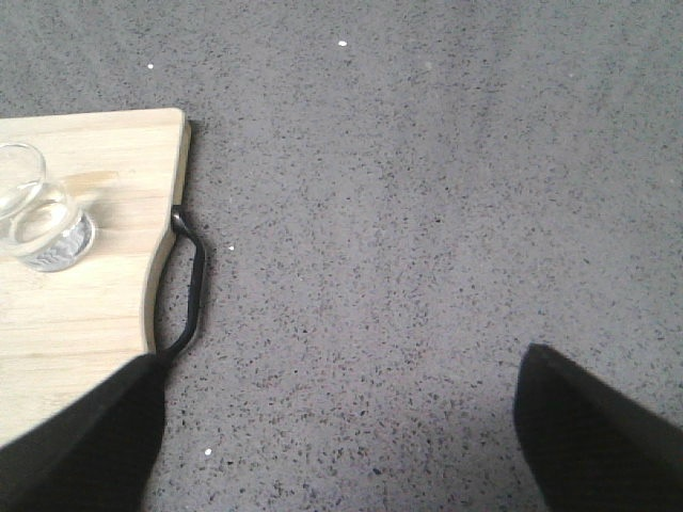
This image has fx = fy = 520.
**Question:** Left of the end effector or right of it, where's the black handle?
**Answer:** left

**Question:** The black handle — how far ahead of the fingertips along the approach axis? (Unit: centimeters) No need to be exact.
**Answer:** 21 cm

